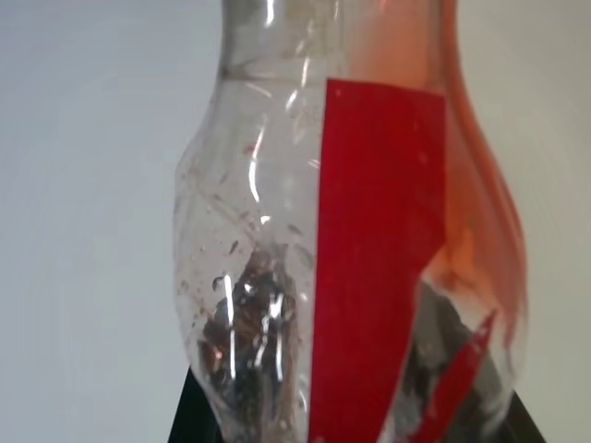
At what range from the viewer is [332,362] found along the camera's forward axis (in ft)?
0.208

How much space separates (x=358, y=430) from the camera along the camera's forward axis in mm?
58

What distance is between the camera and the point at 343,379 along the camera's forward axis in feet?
0.200
